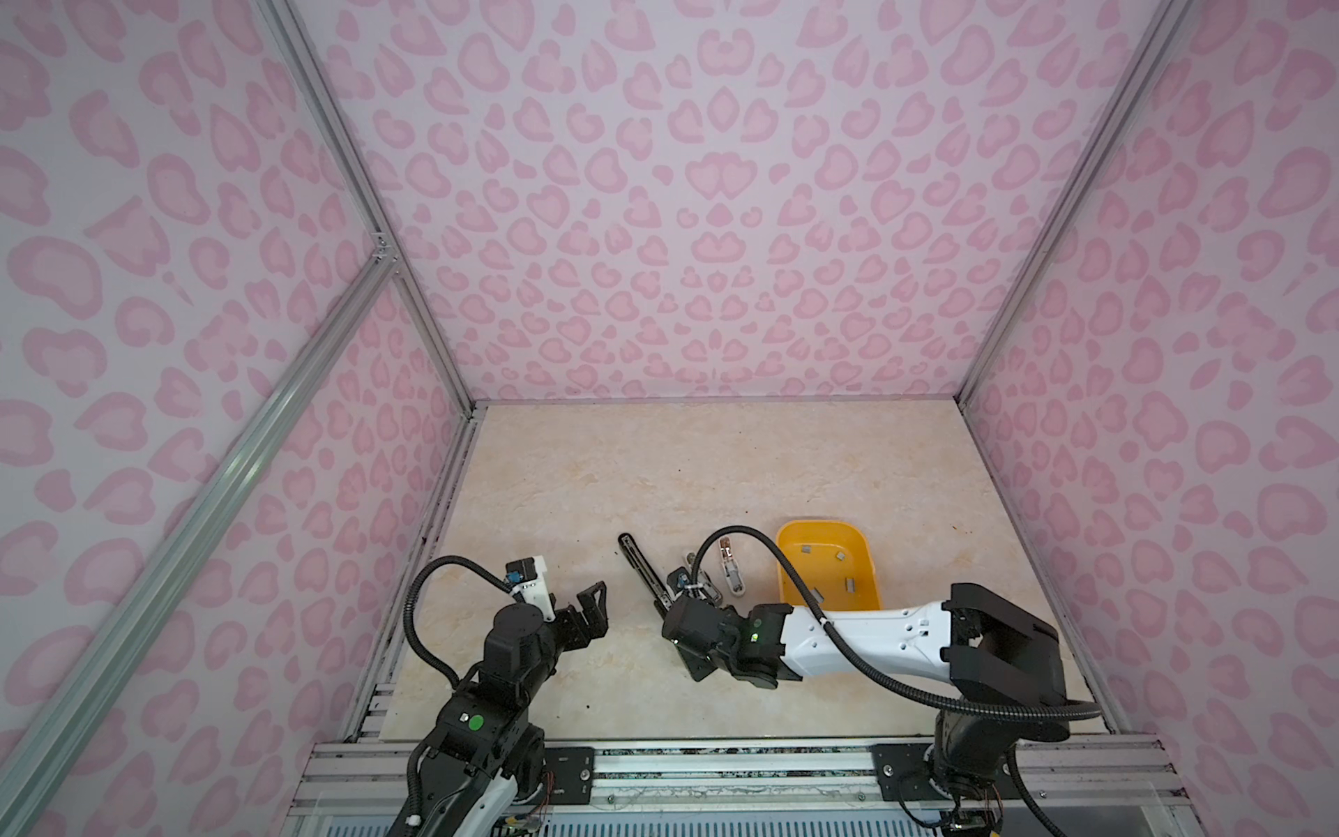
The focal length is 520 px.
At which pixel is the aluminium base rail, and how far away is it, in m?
(1086, 782), 0.745 m
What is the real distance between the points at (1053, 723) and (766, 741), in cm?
44.8
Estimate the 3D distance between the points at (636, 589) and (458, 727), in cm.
40.8
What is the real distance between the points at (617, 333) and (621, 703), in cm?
72.0
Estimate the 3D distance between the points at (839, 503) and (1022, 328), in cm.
51.9
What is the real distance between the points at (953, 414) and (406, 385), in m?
1.20
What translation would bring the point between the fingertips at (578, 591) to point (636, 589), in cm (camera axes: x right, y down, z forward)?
7.8, 3.1, 12.3
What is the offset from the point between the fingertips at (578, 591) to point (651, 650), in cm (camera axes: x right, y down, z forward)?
11.0, 11.4, 5.5
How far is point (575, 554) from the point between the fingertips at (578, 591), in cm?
17.7
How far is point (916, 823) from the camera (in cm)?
69.9
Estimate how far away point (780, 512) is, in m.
1.04
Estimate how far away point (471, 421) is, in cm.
122.7
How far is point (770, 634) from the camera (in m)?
0.59
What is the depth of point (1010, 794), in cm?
72.9
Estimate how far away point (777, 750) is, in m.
0.78
